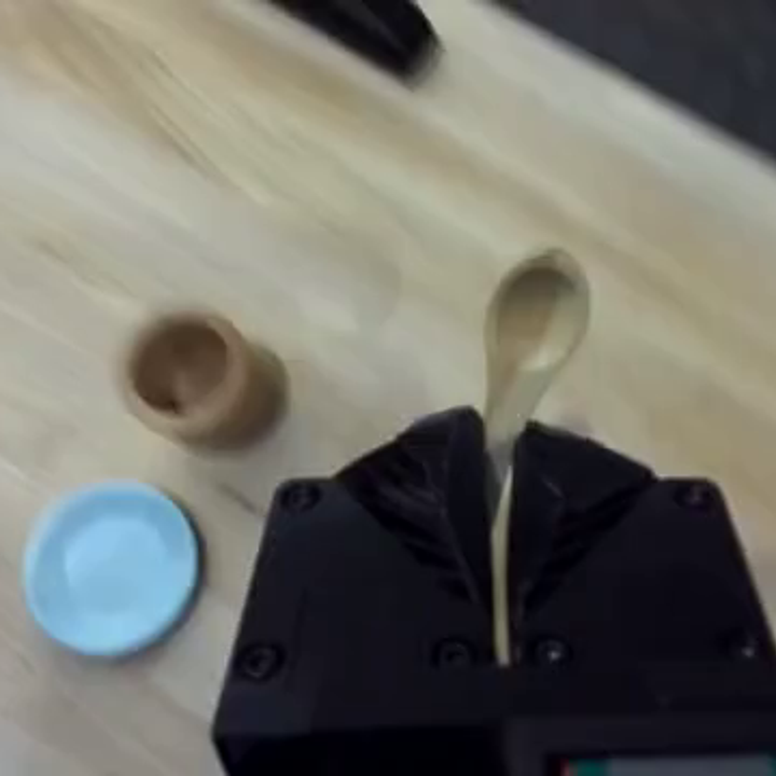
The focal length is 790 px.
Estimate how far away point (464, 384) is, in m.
0.420
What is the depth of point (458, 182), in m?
0.448
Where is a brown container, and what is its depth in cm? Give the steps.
Location: (203, 376)
Endpoints: (179, 441), (230, 322)
Size in pixels = sqrt((230 - 179)^2 + (441 - 322)^2) = 129 px
Actual size: about 5.8 cm
Depth = focal length * actual size / size in pixels = 790 * 5.8 / 129 = 35.5 cm
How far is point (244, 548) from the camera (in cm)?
39.2
